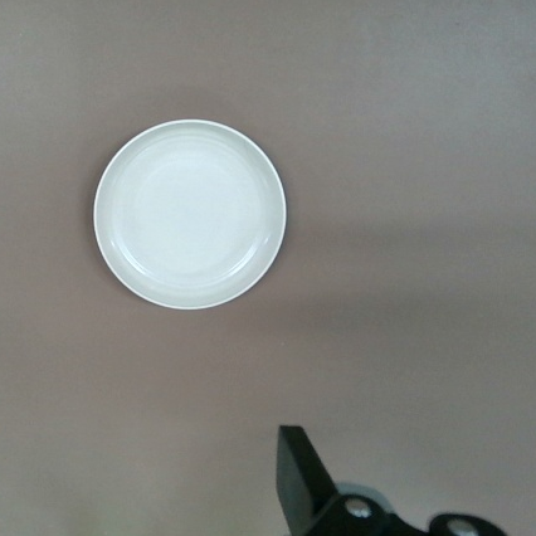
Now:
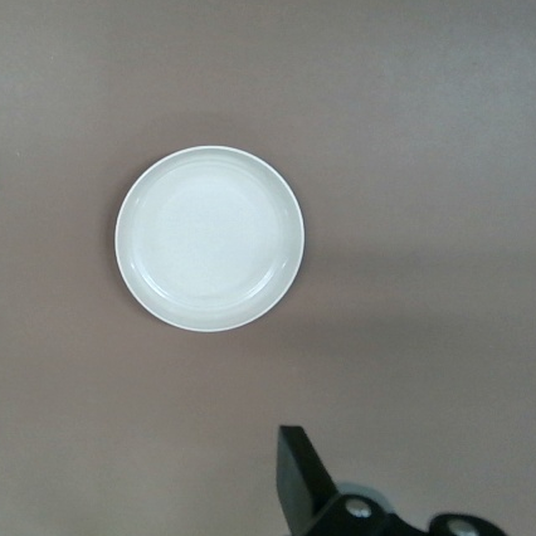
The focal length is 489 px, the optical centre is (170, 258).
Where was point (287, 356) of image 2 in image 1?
[274, 332]
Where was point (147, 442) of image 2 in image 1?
[137, 422]
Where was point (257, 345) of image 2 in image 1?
[243, 321]
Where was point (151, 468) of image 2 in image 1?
[142, 448]
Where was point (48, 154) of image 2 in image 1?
[22, 134]
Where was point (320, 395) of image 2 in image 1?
[308, 370]
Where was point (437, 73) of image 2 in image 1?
[418, 35]
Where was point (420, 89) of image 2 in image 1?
[402, 53]
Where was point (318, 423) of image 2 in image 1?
[310, 399]
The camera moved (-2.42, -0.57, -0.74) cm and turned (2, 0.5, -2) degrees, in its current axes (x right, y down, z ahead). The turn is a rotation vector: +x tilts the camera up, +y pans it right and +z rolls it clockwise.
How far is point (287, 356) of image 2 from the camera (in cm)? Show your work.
In image 1: (274, 332)
Lens distortion: small
Corrected for the turn = (274, 332) rotated by (-2, -0.5, 2) degrees = (267, 353)
Parallax in x = 267 − 287 = -20 px
Pixels from centre = 267 − 170 = 97 px
Depth = (focal length × move right − pixels from centre × move ahead) / parallax = (489 × (-2.42) − 97 × (-0.74)) / (-20) = (-1183.38 − (-71.78)) / (-20) = -1111.6 / (-20) = 55.6 cm
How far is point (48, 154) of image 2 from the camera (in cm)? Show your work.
In image 1: (22, 134)
Lens distortion: small
Corrected for the turn = (22, 134) rotated by (-2, -0.5, 2) degrees = (23, 147)
Parallax in x = 23 − 48 = -25 px
Pixels from centre = 23 − 170 = -147 px
Depth = (focal length × move right − pixels from centre × move ahead) / parallax = (489 × (-2.42) − (-147) × (-0.74)) / (-25) = (-1183.38 − 108.78) / (-25) = -1292.16 / (-25) = 51.7 cm
